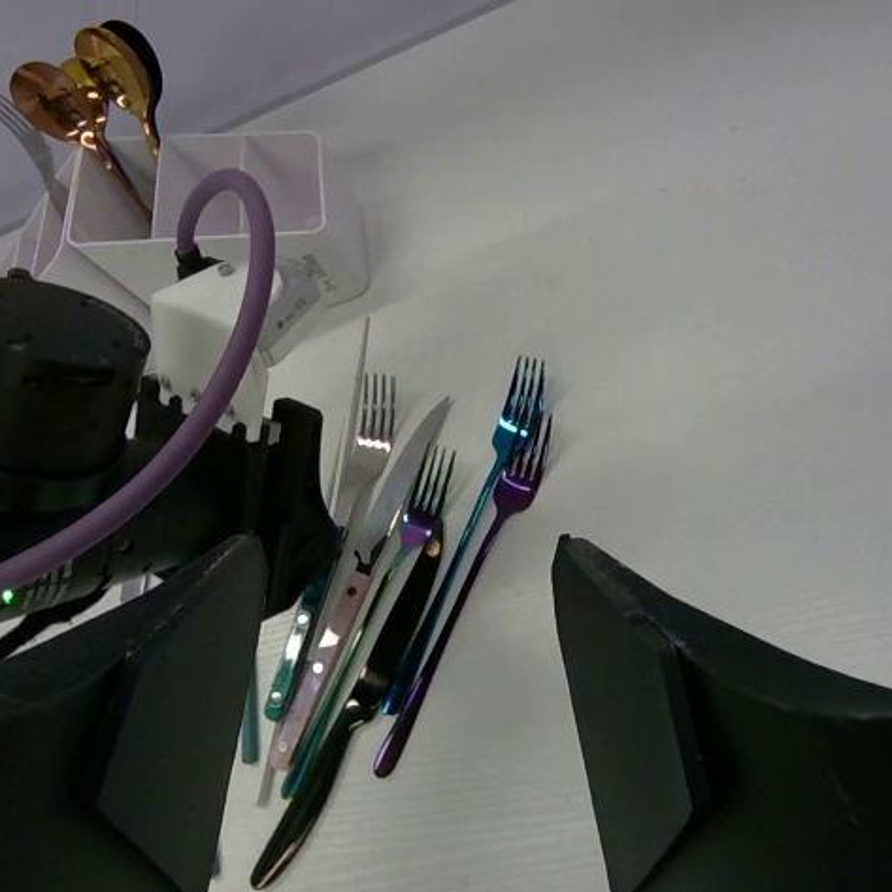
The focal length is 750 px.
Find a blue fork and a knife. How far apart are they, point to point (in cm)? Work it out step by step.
Blue fork: at (527, 395), depth ≈ 43.6 cm
Knife: at (383, 517), depth ≈ 44.4 cm
Offset in the image plane ≈ 11.1 cm
Depth offset = 44.4 - 43.6 = 0.8 cm
Total distance = √(offset in the image plane² + depth offset²) = √(11.1² + 0.8²) = 11.1 cm
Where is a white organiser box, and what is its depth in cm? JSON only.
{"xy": [187, 161], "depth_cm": 50.3}
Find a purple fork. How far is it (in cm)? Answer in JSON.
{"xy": [517, 485], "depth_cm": 41.4}
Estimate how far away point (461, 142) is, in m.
0.550
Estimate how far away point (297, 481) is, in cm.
32.5
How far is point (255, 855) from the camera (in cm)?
39.2
